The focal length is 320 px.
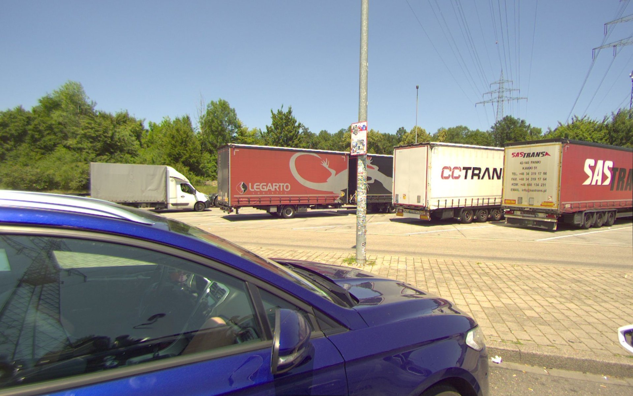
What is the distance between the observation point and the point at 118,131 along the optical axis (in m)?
39.0

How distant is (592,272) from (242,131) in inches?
1596

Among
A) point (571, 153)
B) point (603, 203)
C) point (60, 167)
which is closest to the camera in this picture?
point (571, 153)

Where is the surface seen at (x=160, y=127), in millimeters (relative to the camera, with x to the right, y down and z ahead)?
(-20747, -9163, 42506)

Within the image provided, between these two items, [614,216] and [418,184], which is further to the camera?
[614,216]

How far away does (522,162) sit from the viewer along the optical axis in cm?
1543

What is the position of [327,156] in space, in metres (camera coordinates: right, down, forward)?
(0.57, -2.65, 20.39)

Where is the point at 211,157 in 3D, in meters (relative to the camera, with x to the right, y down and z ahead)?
(-13.59, -5.18, 41.00)

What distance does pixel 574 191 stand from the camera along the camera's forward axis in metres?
15.1

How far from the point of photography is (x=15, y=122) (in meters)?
37.5

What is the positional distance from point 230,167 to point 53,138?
129 ft

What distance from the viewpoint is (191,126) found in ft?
148

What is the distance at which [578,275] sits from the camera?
227 inches

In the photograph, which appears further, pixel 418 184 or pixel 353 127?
pixel 418 184

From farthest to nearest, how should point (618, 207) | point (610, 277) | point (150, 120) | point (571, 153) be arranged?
point (150, 120), point (618, 207), point (571, 153), point (610, 277)

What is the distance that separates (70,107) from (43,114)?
807 cm

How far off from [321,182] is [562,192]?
1220cm

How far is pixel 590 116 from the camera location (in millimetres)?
37574

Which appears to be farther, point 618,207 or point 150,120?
point 150,120

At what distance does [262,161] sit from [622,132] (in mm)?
41043

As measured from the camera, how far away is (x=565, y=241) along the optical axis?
1145 cm

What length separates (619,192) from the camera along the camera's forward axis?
58.1ft

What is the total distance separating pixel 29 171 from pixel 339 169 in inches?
1040
